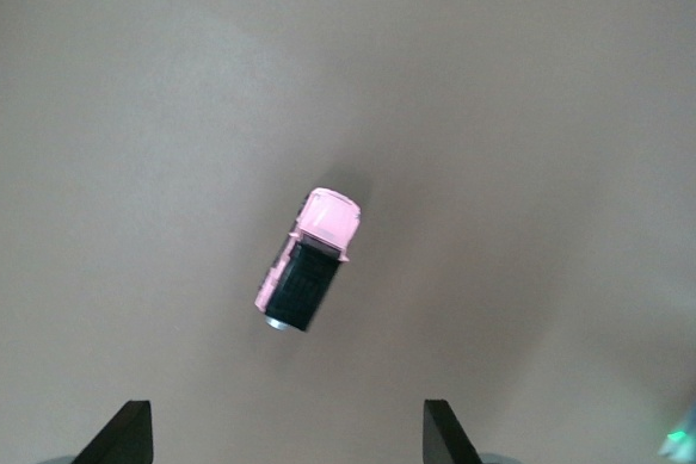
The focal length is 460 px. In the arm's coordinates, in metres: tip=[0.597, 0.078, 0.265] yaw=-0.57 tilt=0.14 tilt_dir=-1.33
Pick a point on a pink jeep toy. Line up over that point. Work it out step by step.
Pink jeep toy: at (294, 288)
Going straight down, the gripper lands at: (276, 247)
Error right in the image ~ 0.014 m
Error up in the image ~ -0.027 m
Image right, in the arm's axes = (cos(yaw), sin(yaw)) = (cos(-0.57), sin(-0.57)) = (0.842, -0.540)
Image up, in the arm's axes = (-sin(yaw), cos(yaw)) = (0.540, 0.842)
Move = error right * image right + error up * image up = 0.014 * (0.842, -0.540) + (-0.027) * (0.540, 0.842) = (-0.003, -0.030) m
New position = tip + move = (0.597, 0.078) + (-0.003, -0.030) = (0.594, 0.048) m
Length of the move = sqrt((-0.003)**2 + (-0.030)**2) = 0.030 m
Lined up before moving (within 0.02 m)? 0.030 >= 0.02, so no
